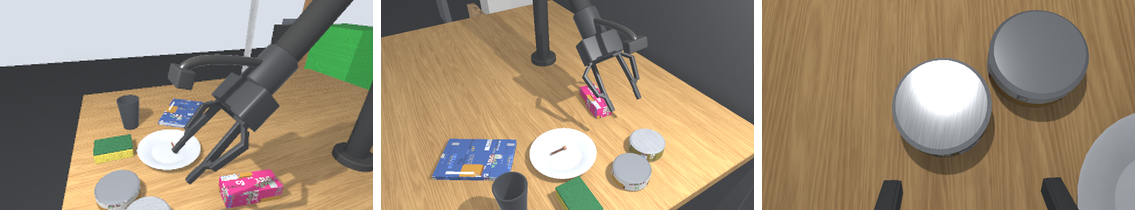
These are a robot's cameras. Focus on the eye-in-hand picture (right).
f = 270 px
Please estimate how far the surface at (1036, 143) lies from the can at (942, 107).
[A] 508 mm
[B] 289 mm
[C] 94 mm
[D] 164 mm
[C] 94 mm
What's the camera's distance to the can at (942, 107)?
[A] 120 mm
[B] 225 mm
[B] 225 mm
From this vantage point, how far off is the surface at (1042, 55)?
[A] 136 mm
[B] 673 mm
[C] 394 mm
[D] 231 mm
[D] 231 mm
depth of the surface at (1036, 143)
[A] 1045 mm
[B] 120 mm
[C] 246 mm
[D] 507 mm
[C] 246 mm
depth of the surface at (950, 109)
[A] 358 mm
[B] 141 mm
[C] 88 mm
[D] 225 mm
[D] 225 mm
